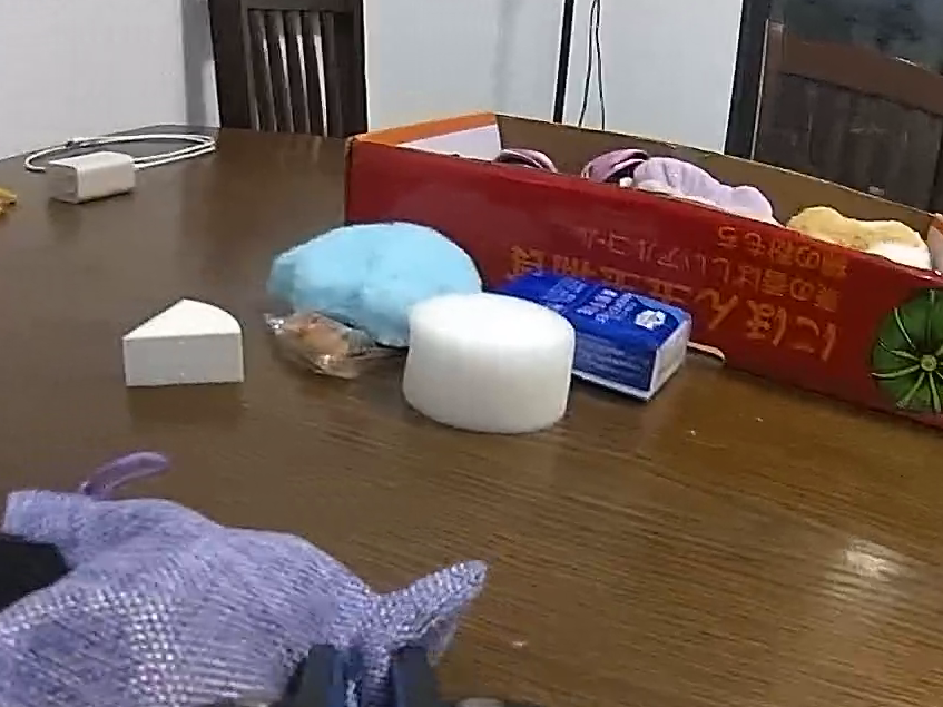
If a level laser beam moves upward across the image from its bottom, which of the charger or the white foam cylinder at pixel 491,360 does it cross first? the white foam cylinder
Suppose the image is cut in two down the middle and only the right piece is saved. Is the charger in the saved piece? no
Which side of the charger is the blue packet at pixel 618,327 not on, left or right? left
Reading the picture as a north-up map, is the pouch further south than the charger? yes
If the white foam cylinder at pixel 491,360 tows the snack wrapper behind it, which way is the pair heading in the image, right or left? right
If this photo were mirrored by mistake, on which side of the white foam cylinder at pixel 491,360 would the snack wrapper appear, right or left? right
